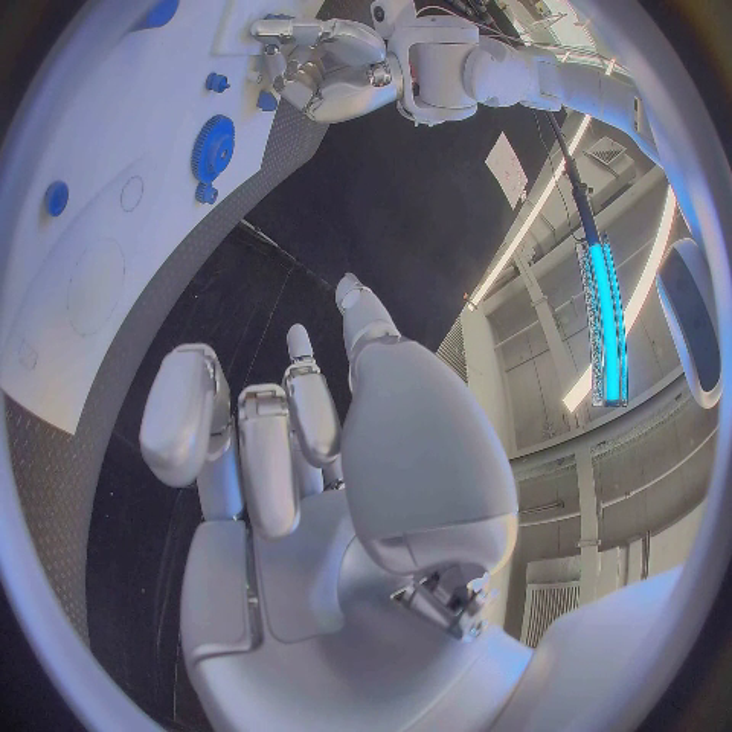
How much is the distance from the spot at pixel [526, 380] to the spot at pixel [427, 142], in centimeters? Around 275 centimeters.
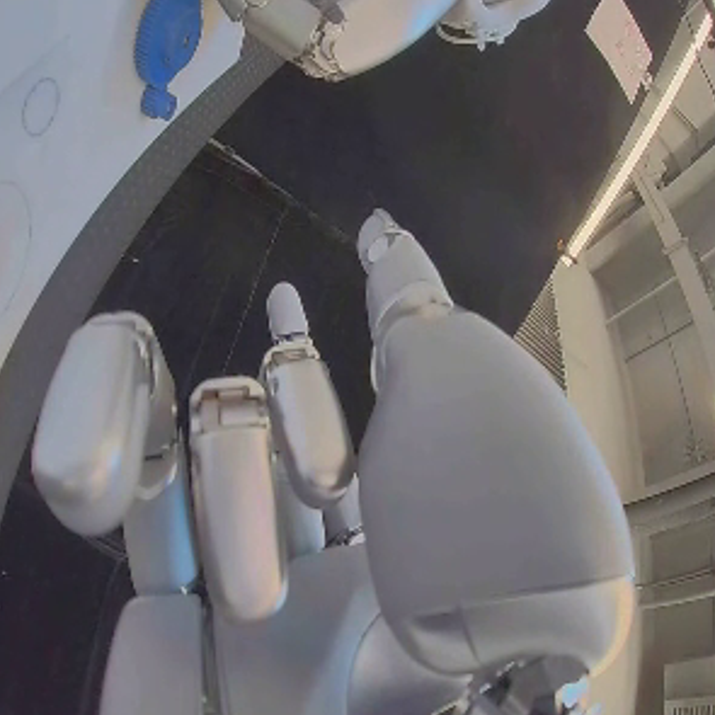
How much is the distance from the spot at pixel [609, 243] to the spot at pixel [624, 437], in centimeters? Around 163 centimeters.
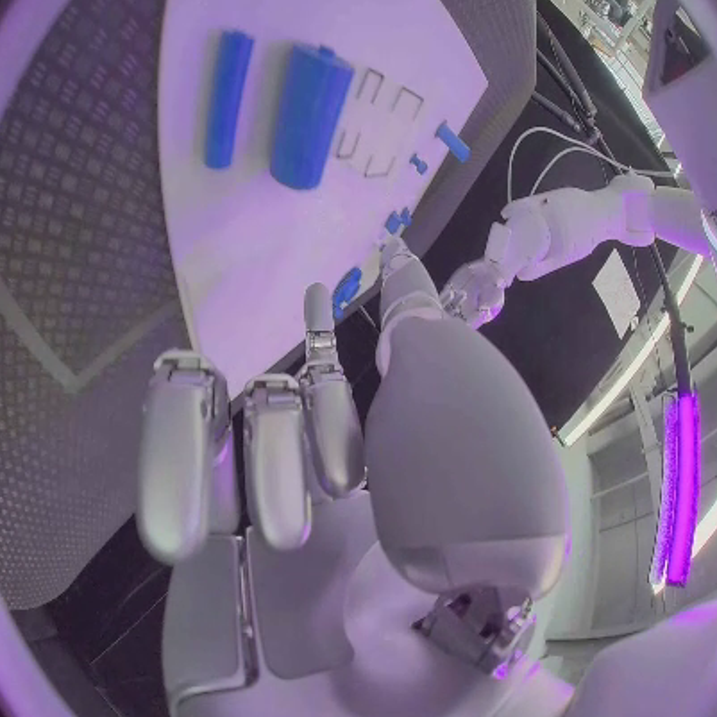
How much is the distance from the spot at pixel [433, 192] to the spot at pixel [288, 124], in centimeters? Around 40 centimeters.
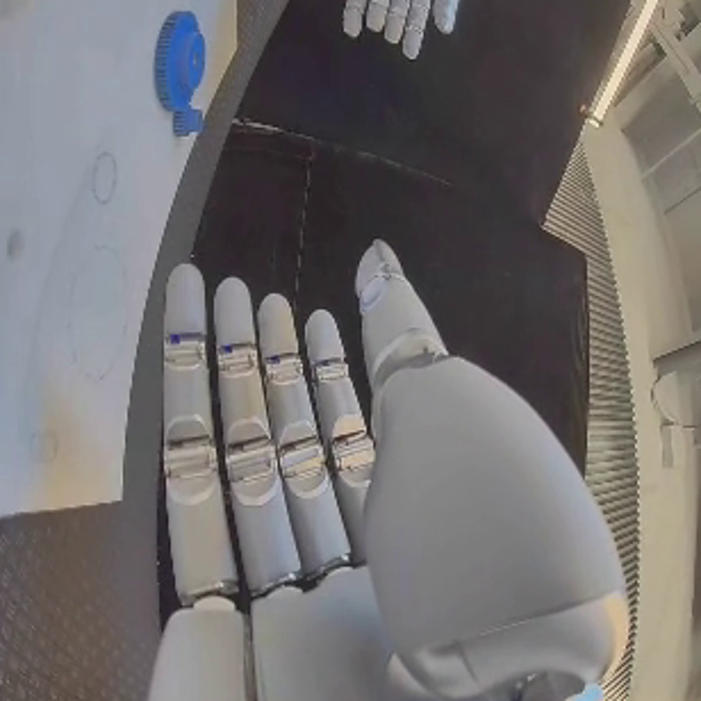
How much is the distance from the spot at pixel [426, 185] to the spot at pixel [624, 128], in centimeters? Around 303 centimeters.
